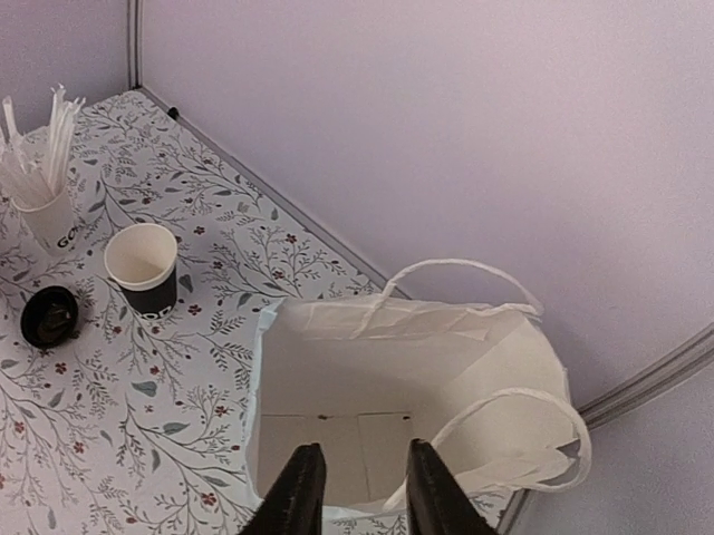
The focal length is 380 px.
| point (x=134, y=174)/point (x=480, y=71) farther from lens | Point (x=134, y=174) |
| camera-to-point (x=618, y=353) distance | 41.4 cm |
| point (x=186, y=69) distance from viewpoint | 64.8 cm |
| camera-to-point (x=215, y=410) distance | 40.1 cm |
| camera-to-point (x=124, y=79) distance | 76.5 cm |
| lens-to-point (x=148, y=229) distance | 40.5 cm |
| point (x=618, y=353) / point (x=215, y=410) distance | 51.4 cm |
